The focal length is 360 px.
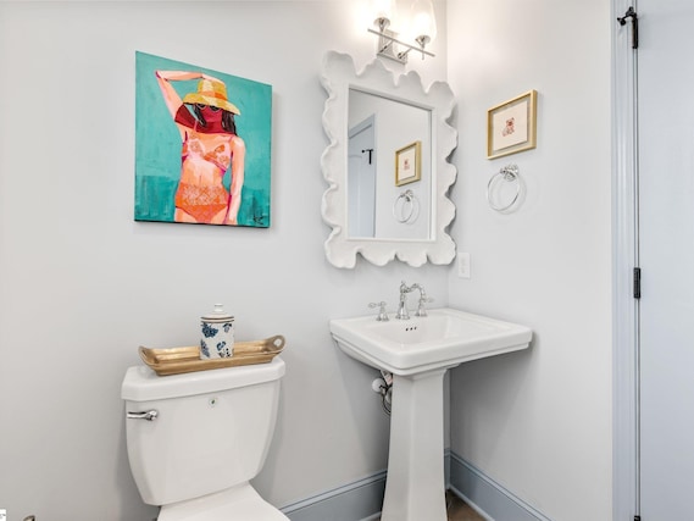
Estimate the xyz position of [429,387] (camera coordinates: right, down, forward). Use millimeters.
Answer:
(295, 449, 1270)

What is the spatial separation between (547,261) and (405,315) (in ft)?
1.94

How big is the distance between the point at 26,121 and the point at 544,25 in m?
1.73

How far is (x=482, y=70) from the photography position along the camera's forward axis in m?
1.58

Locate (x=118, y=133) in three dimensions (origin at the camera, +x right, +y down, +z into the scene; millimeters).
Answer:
(-705, -393, 1151)

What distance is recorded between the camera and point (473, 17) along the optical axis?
1.63 meters

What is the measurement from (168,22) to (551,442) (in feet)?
6.55

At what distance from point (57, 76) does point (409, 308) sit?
1.48 m

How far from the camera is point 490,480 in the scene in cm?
156

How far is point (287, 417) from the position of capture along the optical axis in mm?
1424

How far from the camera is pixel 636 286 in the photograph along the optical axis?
1.05 meters

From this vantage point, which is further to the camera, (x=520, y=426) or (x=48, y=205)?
(x=520, y=426)

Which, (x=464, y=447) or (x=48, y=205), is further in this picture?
(x=464, y=447)

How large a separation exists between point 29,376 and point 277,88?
1.22 metres

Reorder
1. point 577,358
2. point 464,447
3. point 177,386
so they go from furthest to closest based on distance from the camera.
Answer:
point 464,447 → point 577,358 → point 177,386

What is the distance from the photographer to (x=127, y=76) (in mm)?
1160

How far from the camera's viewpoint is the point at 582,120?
1.20 m

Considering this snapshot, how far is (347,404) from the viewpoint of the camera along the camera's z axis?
155 cm

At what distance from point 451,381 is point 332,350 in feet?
2.31

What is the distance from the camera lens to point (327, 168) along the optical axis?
1450mm

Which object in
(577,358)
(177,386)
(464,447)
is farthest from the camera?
(464,447)

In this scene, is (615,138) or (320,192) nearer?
(615,138)

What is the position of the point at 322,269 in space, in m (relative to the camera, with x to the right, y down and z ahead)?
(-0.10, 0.04, 1.48)
